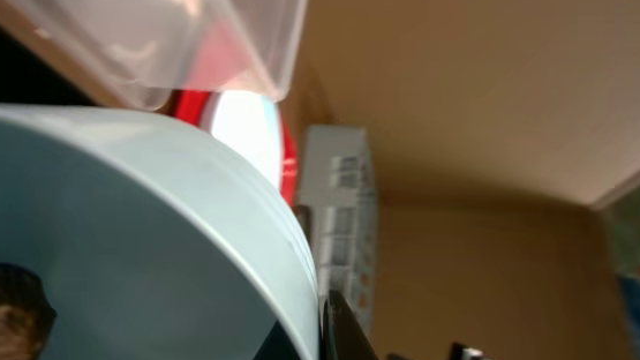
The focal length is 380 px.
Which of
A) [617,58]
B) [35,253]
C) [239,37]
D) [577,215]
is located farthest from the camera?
[577,215]

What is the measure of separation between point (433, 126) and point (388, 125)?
9.9cm

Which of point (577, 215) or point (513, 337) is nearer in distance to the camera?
point (513, 337)

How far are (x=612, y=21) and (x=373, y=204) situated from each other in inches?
26.77

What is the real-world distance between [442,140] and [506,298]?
1.809ft

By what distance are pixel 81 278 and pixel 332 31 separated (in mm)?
584

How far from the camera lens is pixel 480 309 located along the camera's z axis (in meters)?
1.093

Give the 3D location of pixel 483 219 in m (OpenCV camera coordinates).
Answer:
(0.525, 0.127, 1.196)

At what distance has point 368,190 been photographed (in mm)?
973

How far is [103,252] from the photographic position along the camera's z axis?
11.3 centimetres

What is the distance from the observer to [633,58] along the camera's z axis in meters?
0.590

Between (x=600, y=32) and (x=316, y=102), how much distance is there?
0.476m

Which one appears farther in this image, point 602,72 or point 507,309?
point 507,309

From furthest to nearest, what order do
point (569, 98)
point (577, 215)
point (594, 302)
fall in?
point (577, 215)
point (594, 302)
point (569, 98)

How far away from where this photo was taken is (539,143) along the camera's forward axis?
33.08 inches

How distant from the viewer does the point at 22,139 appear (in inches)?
3.27

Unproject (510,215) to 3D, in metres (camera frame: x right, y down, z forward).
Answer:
(0.605, 0.111, 1.184)

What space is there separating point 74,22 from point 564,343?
1.257 meters

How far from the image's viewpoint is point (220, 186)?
0.076m

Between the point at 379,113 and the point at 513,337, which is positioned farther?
the point at 513,337

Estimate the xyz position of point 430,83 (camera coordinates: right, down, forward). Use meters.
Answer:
(0.209, -0.182, 0.704)

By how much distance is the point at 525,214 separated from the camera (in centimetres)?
117.6

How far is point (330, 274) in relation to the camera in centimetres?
61.2
